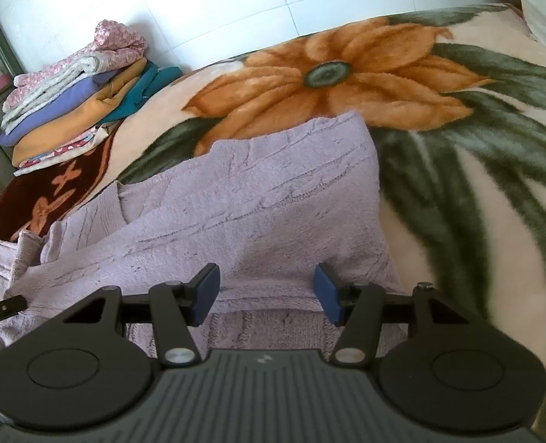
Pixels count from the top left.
| the spot at pixel [465, 187] compared to the spot at pixel [157, 76], nearer | The spot at pixel [465, 187]. |
| more distant: the spot at pixel [125, 81] or the spot at pixel [286, 77] | The spot at pixel [125, 81]. |
| depth reading for the spot at pixel [459, 202] | 16.3cm. |
| the spot at pixel [194, 6] camera depth | 55.7cm. |
